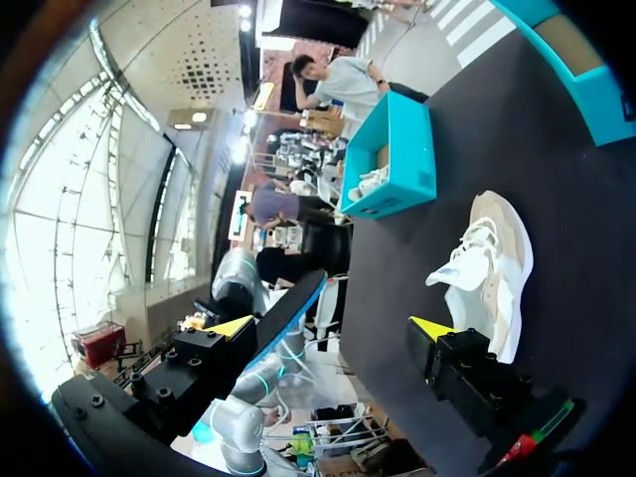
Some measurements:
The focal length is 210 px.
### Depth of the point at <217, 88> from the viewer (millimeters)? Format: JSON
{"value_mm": 4402}

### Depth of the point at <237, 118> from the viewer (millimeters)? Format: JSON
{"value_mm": 5167}

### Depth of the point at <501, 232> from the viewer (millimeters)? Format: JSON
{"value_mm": 225}

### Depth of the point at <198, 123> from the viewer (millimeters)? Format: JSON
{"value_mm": 4763}

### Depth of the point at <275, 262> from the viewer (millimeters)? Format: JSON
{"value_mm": 2193}

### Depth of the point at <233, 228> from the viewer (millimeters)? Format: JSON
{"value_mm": 6319}

